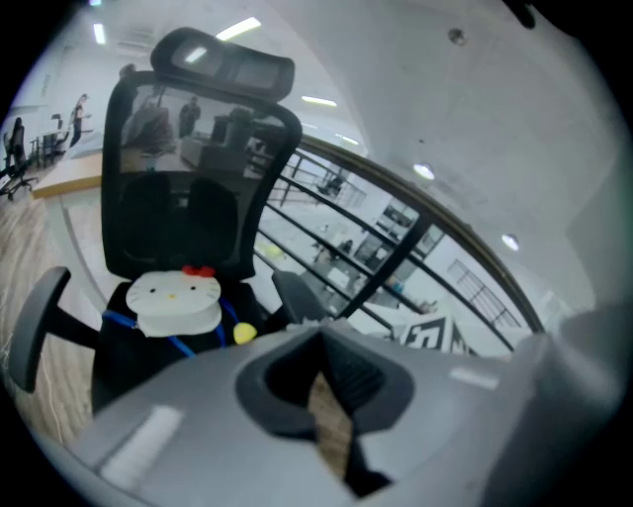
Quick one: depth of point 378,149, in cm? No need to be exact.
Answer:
around 378 centimetres
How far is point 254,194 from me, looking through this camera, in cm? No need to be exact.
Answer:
around 37 centimetres
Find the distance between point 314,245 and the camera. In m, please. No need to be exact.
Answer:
around 3.81 metres
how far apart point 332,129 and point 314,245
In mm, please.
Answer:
around 3677 millimetres
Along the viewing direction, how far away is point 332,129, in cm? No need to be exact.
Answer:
around 379 centimetres
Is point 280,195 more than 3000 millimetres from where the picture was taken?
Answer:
no
